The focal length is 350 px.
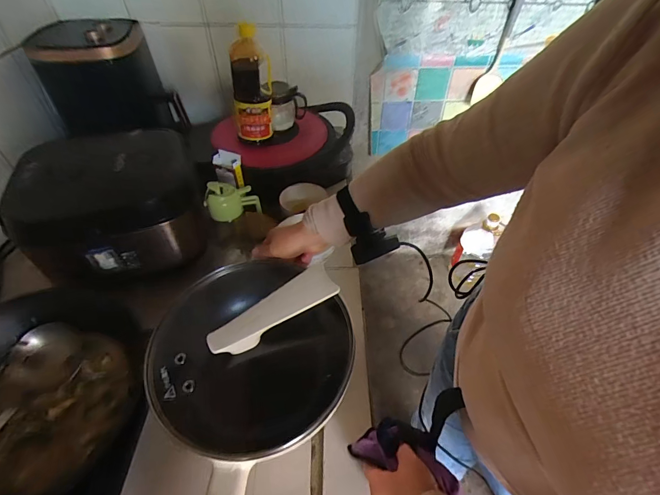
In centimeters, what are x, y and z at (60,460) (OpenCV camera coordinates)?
(-33.5, 26.5, 43.0)

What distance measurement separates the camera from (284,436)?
46.4 cm

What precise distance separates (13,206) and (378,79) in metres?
0.918

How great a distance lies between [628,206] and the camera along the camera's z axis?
173 millimetres

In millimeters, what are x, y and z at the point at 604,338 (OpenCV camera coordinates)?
(134, 44, 169)

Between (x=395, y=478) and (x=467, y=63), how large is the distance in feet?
3.426

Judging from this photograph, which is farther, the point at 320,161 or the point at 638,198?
the point at 320,161

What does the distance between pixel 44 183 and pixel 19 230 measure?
8.7cm

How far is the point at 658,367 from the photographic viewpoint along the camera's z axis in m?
0.151

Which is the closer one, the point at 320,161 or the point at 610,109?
the point at 610,109

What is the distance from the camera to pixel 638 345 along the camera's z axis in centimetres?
15.8

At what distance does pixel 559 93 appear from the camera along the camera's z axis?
0.224 m

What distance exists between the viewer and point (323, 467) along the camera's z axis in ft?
1.636

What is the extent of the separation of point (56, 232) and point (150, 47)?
614 millimetres

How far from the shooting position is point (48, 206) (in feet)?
1.716

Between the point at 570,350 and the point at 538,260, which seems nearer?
the point at 570,350

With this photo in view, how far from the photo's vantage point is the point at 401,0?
0.876 meters

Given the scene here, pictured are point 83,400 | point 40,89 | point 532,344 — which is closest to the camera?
point 532,344

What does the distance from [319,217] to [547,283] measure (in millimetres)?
330

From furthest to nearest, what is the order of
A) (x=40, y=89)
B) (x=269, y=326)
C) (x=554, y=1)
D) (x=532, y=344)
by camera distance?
1. (x=554, y=1)
2. (x=40, y=89)
3. (x=269, y=326)
4. (x=532, y=344)

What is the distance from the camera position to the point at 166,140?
2.367ft

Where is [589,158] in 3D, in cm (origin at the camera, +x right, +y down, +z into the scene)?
(14.7, -5.0, 19.6)

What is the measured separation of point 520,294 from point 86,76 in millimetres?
987
